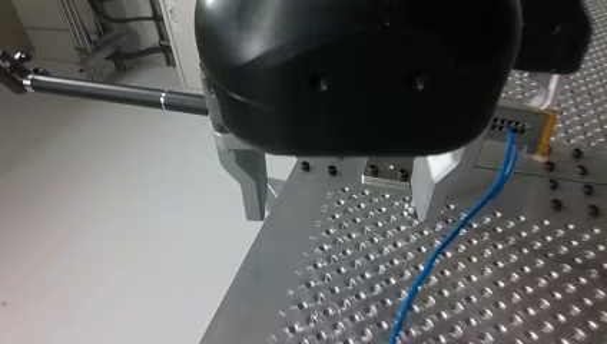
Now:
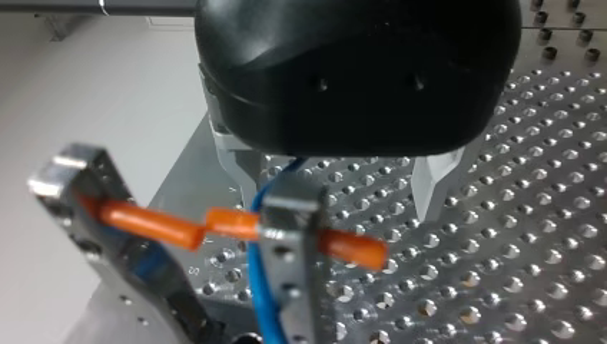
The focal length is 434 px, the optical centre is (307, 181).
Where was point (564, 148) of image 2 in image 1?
[566, 302]
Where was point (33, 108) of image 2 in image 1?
[67, 158]
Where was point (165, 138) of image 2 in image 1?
[189, 198]
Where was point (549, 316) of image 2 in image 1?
out of view
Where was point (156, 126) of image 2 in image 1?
[182, 186]
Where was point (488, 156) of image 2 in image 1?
[502, 304]
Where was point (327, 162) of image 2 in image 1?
[363, 294]
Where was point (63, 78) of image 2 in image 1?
[99, 131]
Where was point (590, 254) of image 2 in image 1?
out of view
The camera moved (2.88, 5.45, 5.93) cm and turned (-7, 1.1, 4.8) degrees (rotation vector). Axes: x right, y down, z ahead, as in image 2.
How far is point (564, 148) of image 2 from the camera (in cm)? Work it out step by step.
Match in image 1: (566, 302)
Lens distortion: small
Corrected for the turn = (566, 302) rotated by (7, -1.1, -4.8) degrees = (556, 225)
Parallax in y = 225 - 148 = 77 px
Pixels from centre = 225 - 181 = 44 px
Depth = (focal length * move down - pixels from centre * move ahead) / parallax = (434 * 5.45 - 44 * 5.93) / 77 = (2365.3 - 260.92) / 77 = 2104.38 / 77 = 27.3 cm
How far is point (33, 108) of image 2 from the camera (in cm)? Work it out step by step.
Match in image 1: (67, 158)
Lens distortion: small
Corrected for the turn = (67, 158) rotated by (7, -1.1, -4.8) degrees = (50, 125)
Parallax in x = 50 - 33 = 17 px
Pixels from centre = 50 - 307 = -257 px
Depth = (focal length * move right - pixels from centre * move ahead) / parallax = (434 * 2.88 - (-257) * 5.93) / 17 = (1249.92 - (-1524.01)) / 17 = 2773.93 / 17 = 163.2 cm
